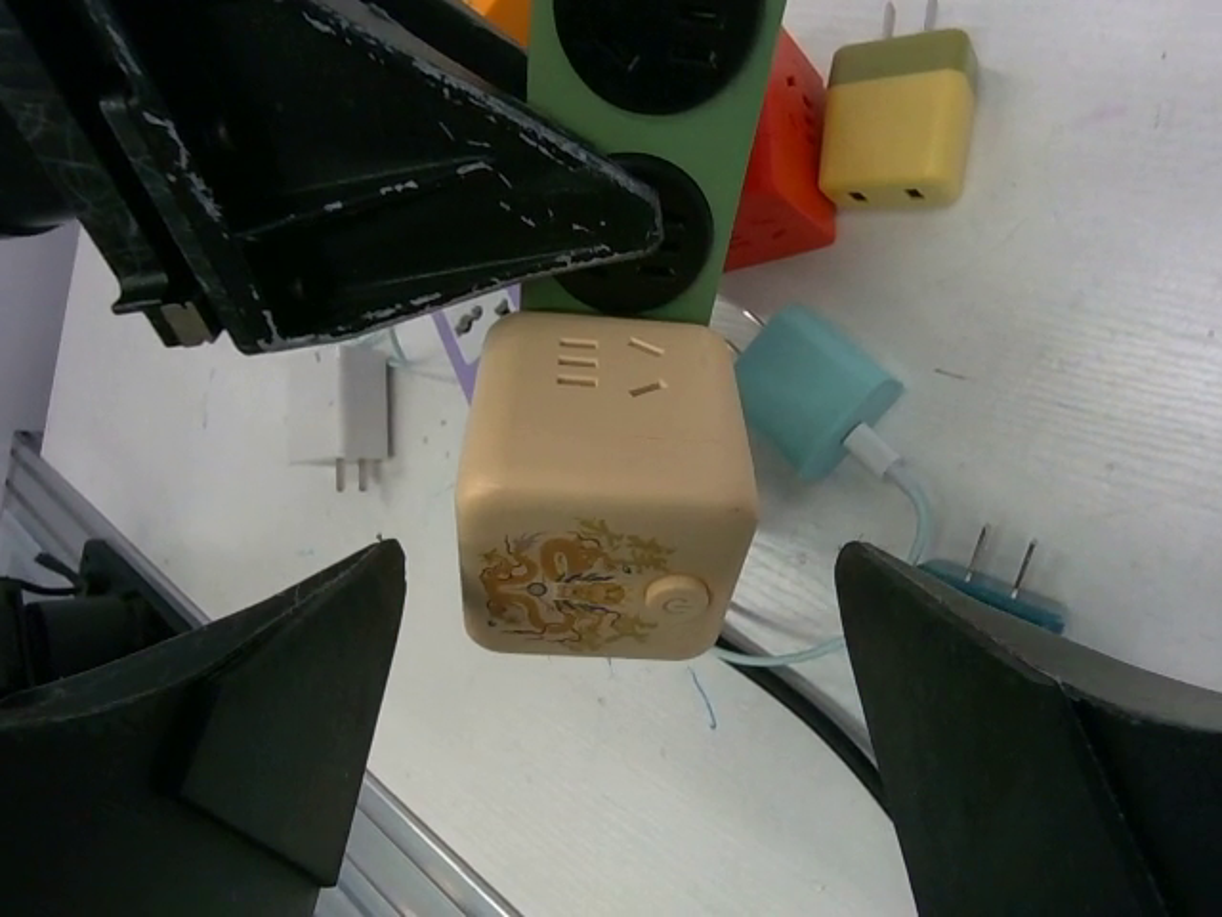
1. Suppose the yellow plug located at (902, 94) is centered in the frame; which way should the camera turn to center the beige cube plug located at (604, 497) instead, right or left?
Left.
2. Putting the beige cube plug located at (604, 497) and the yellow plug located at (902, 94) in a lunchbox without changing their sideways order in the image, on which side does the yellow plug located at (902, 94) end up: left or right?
Right.
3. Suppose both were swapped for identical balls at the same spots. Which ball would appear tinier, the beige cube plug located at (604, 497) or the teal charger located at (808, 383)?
The teal charger.
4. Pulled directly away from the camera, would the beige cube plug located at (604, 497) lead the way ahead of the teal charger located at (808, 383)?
No.
